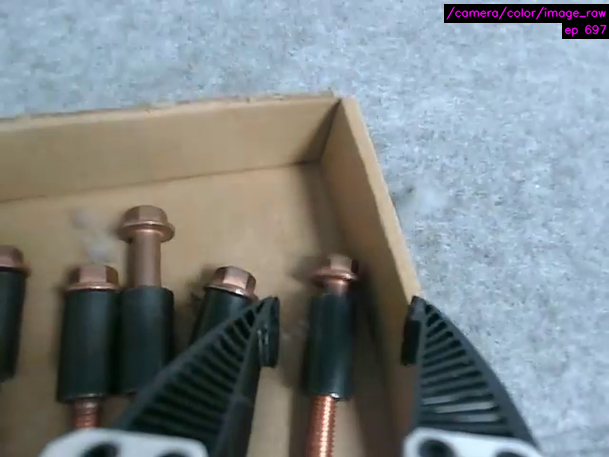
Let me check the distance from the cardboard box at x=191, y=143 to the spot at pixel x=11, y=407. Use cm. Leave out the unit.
11.2
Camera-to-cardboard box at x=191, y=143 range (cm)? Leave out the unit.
17.0
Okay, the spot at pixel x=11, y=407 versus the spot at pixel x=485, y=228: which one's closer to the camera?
spot at pixel x=11, y=407
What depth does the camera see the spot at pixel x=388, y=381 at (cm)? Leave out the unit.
16.0
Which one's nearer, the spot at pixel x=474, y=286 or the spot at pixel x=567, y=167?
spot at pixel x=474, y=286
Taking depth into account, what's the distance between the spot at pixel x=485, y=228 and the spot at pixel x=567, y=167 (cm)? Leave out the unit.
6.3
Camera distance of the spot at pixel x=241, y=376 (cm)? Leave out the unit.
9.6
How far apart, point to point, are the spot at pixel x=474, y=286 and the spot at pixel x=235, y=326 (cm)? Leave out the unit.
11.6
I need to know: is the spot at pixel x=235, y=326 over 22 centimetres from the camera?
no
